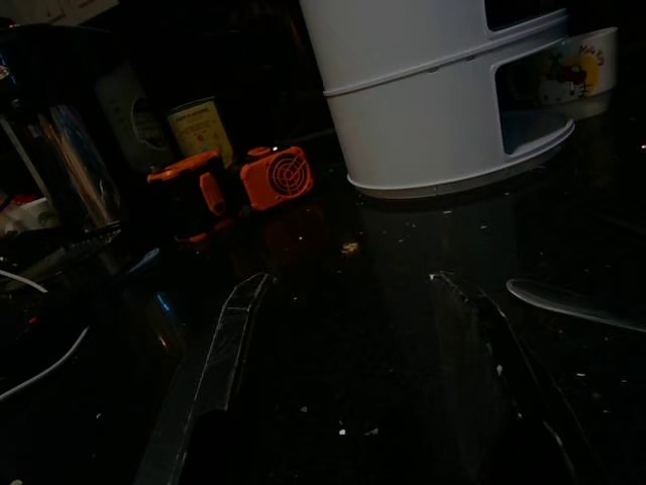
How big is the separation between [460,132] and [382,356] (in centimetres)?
21.7

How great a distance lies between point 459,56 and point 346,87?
98mm

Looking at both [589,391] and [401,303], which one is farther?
[401,303]

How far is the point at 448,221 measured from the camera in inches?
12.13

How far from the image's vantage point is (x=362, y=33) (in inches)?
12.90

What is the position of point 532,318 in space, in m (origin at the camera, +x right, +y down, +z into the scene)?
(0.095, 0.037, 0.185)

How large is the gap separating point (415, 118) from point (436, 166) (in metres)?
0.04

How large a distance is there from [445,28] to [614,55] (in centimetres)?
22.9

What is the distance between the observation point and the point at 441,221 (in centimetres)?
31.1

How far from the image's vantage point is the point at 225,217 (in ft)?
1.55

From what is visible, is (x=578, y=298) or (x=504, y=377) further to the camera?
(x=578, y=298)

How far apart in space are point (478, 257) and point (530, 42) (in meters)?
0.19

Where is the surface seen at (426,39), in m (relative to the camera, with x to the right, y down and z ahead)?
(0.078, -0.151, 0.310)

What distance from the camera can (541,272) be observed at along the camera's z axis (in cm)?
21.4

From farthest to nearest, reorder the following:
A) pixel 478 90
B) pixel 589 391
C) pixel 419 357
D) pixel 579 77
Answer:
pixel 579 77
pixel 478 90
pixel 419 357
pixel 589 391

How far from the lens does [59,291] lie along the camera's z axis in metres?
0.36

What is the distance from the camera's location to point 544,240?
0.24 metres

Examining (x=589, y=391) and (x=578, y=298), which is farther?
(x=578, y=298)

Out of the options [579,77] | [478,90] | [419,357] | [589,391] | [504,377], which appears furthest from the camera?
[579,77]

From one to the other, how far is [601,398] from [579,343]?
0.093ft

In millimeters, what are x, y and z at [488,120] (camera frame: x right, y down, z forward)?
(133, -95, 330)

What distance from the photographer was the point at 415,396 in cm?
16.7

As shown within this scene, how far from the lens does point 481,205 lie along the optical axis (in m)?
0.32
